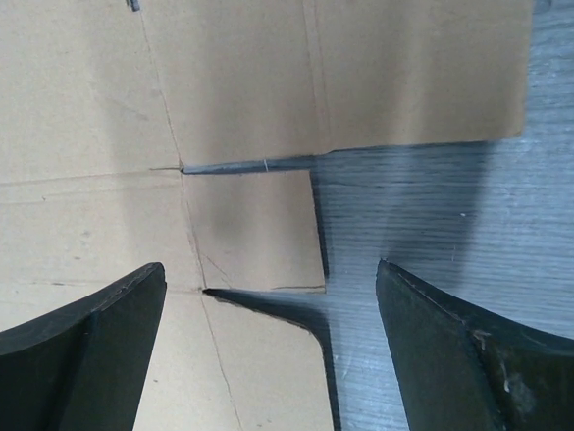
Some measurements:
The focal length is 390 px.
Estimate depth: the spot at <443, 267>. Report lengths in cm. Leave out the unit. 14.9
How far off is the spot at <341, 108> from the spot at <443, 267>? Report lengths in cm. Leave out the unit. 7.2
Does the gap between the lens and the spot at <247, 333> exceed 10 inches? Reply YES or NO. NO
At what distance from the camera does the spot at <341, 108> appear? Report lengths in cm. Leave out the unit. 13.6
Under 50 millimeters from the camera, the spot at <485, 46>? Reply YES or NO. NO
